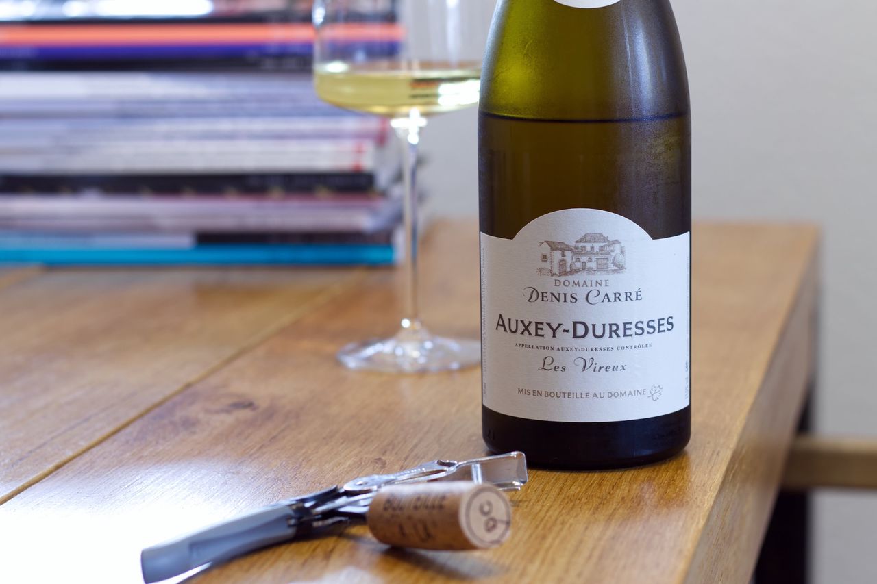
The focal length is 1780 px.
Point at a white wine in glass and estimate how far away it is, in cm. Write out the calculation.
Position in the image: (401, 87)
Edge pixels: (316, 87), (479, 87)
Apparent size = 479 - 316 = 163 px
Physical size ≈ 8.6 cm
Distance = focal length · physical size / apparent size = 1780 · 8.6 / 163 = 93.9 cm
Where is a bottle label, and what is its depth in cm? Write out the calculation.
Position in the image: (586, 319)
Edge pixels: (482, 303), (688, 335)
Apparent size = √((688 - 482)² + (335 - 303)²) = 208 px
Physical size ≈ 8.1 cm
Distance = focal length · physical size / apparent size = 1780 · 8.1 / 208 = 69.3 cm
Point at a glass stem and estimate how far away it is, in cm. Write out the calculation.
Position in the image: (410, 211)
Edge pixels: (410, 331), (412, 108)
Apparent size = √((412 - 410)² + (331 - 108)²) = 223 px
Physical size ≈ 12.3 cm
Distance = focal length · physical size / apparent size = 1780 · 12.3 / 223 = 98.2 cm
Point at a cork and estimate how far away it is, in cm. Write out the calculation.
Position in the image: (441, 517)
Edge pixels: (367, 515), (510, 517)
Apparent size = √((510 - 367)² + (517 - 515)²) = 143 px
Physical size ≈ 4.9 cm
Distance = focal length · physical size / apparent size = 1780 · 4.9 / 143 = 61.0 cm
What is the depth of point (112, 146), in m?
1.246
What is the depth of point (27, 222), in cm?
127.1
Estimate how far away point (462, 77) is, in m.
0.928
